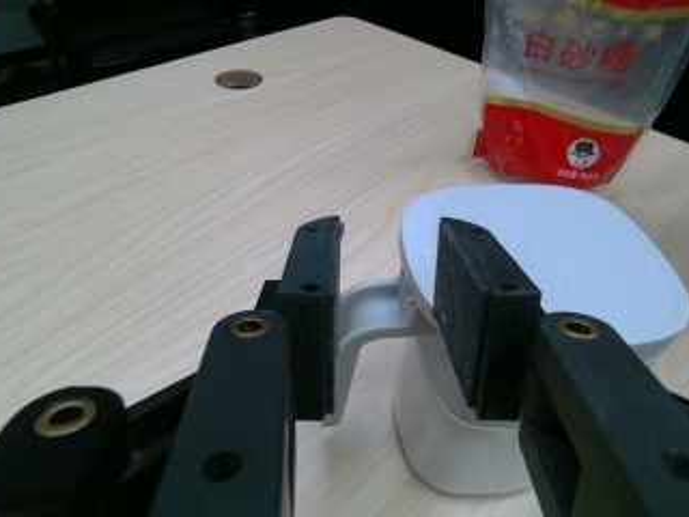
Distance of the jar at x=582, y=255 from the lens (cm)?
15.1 centimeters

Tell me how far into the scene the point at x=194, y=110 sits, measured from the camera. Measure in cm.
43.7 centimeters

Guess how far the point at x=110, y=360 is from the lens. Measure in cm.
24.4 centimeters

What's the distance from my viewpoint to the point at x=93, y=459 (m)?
0.053 meters

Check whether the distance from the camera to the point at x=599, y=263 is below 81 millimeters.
no

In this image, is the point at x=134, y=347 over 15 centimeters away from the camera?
yes

